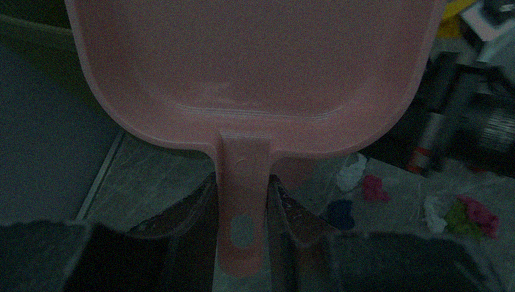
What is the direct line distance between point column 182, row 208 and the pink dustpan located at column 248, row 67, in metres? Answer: about 0.075 m
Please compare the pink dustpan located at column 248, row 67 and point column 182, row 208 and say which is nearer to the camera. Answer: point column 182, row 208
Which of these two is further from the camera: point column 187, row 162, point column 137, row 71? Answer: point column 187, row 162
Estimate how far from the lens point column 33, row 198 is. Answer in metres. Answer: about 0.353 m
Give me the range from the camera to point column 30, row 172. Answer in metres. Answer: about 0.340 m
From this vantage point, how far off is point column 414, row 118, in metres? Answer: about 0.219 m
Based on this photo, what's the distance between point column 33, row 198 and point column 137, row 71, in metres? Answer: about 0.348 m
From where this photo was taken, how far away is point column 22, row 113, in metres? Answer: about 0.310 m
